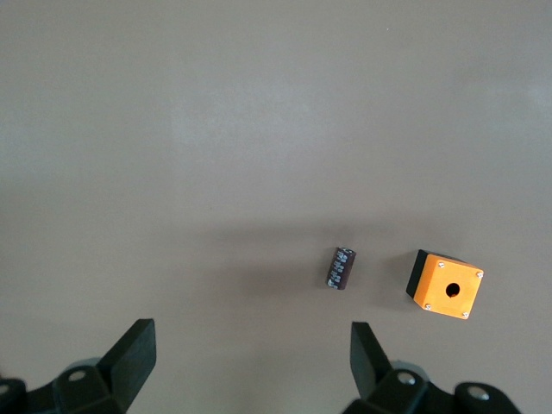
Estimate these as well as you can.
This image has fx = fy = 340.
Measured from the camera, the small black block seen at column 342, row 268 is five hundred eight millimetres away.
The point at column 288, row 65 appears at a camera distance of four hundred ninety-five millimetres.
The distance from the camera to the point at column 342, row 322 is five hundred forty-nine millimetres.
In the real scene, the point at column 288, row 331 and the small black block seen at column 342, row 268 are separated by one hundred forty-five millimetres, point to point.
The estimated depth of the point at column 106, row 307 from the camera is five hundred thirty-nine millimetres.
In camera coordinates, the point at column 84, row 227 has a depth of five hundred twenty-two millimetres.
